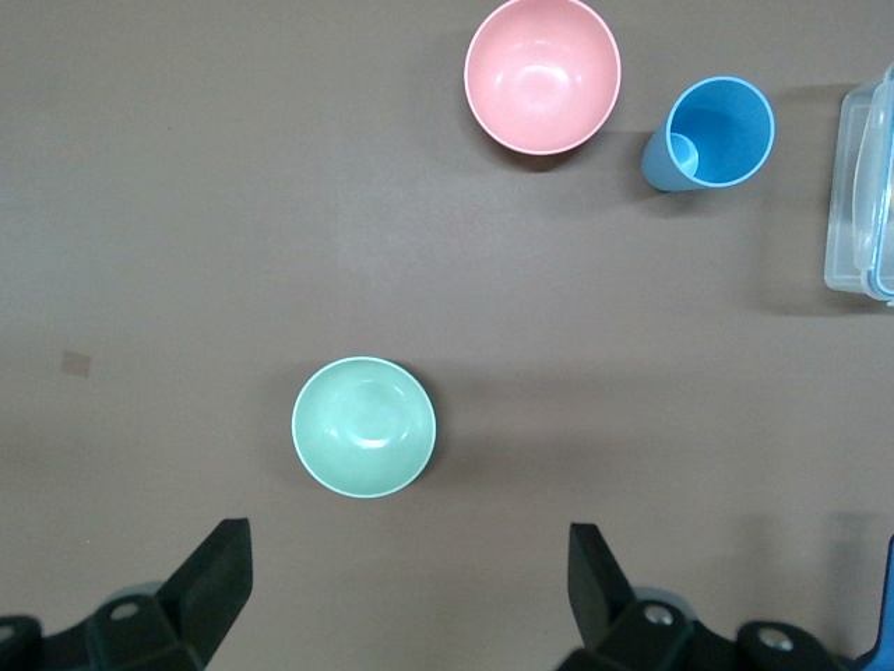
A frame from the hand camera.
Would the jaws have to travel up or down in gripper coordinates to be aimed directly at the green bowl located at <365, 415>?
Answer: Down.
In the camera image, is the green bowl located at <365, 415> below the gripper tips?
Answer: Nope.
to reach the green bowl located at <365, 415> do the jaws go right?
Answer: Nope.
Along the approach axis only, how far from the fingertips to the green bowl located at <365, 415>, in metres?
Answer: 0.384 m.
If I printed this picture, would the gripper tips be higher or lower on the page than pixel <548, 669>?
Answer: Higher.
